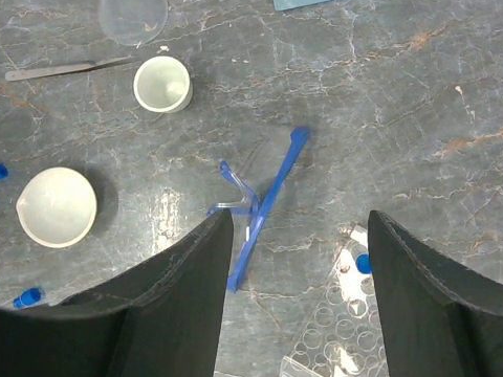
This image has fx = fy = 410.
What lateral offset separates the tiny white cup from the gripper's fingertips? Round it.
left by 12 centimeters

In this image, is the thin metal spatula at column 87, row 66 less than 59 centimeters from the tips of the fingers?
yes

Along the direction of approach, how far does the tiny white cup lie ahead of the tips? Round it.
about 19 centimeters

